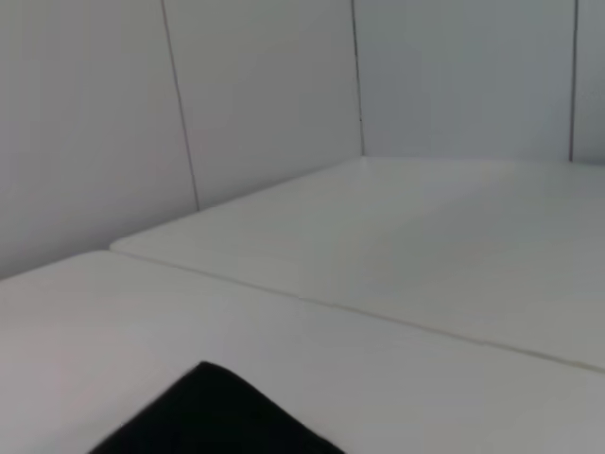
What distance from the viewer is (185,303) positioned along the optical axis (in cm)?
54.7

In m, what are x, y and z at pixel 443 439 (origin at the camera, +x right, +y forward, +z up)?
(0.074, 0.316, -0.115)

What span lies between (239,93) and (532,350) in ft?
2.23

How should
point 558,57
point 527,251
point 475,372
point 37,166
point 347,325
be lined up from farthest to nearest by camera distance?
point 558,57
point 37,166
point 527,251
point 347,325
point 475,372

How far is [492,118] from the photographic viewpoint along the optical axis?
968mm

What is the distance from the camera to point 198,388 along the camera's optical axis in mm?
393

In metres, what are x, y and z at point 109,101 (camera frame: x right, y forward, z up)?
(-0.273, 0.793, 0.174)

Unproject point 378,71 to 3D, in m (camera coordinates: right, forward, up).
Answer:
(0.133, 1.082, 0.296)

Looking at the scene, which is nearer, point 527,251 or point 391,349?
point 391,349

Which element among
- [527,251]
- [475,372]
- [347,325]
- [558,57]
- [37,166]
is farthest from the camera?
[558,57]

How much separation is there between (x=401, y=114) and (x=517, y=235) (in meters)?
0.51

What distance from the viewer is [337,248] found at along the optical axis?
65.0 cm

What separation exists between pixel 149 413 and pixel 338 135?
82.0 centimetres

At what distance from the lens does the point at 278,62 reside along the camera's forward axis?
3.222ft

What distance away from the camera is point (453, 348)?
0.41 meters

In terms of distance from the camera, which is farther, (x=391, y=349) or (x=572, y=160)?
(x=572, y=160)

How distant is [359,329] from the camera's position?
45.3 cm

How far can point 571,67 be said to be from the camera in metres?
0.86

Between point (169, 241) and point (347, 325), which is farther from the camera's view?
point (169, 241)

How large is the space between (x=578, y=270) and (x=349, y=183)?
49.3 cm

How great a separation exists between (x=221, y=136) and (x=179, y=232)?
207 mm

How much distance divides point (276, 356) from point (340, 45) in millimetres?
785

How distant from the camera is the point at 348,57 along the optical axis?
1.09m
